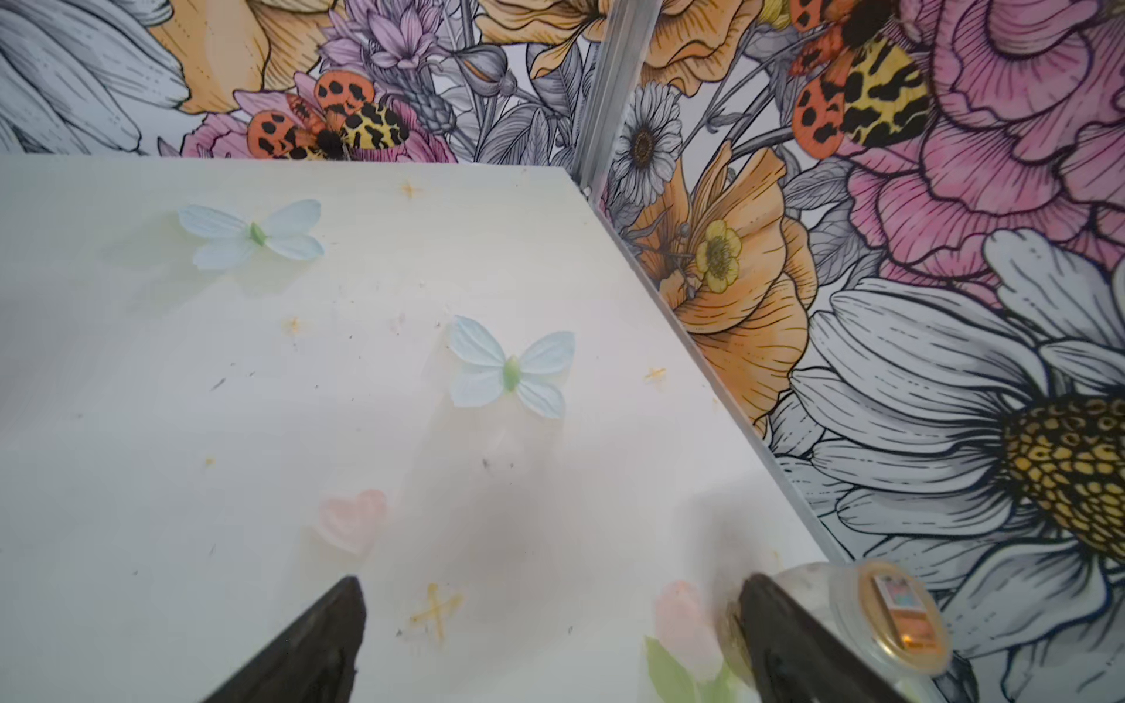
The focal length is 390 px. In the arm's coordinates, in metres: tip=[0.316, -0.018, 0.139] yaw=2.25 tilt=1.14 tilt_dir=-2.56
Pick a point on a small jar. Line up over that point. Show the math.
Small jar: at (895, 620)
Spot straight below the gripper: (498, 647)
Error right in the picture: about 0.149 m
Error up in the picture: about 0.004 m
Picture right, in the arm's axes = (cos(yaw), sin(yaw)) = (cos(2.25), sin(2.25)) = (-0.628, 0.778)
Picture up, in the arm's axes = (-sin(yaw), cos(yaw)) = (-0.778, -0.628)
Move = error right * picture right + error up * picture up = 0.149 * (-0.628, 0.778) + 0.004 * (-0.778, -0.628) = (-0.097, 0.113) m
Goal = tip + move = (0.316, -0.018) + (-0.097, 0.113) = (0.219, 0.095) m
Length of the move = sqrt((-0.097)^2 + 0.113^2) = 0.149 m
Lined up already (within 0.02 m)? 0.149 >= 0.02, so no
